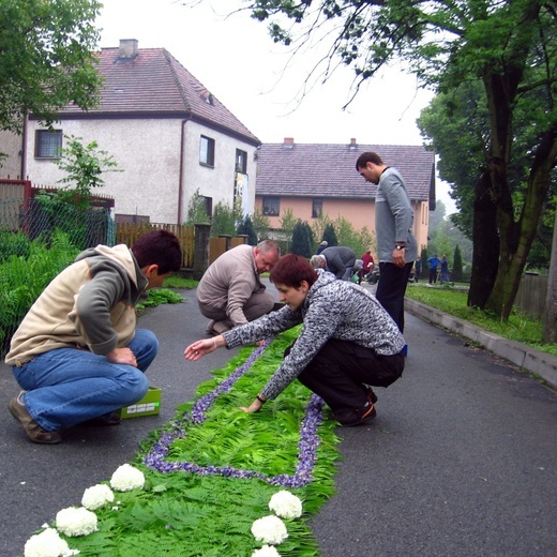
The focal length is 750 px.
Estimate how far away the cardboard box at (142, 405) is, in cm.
518.4
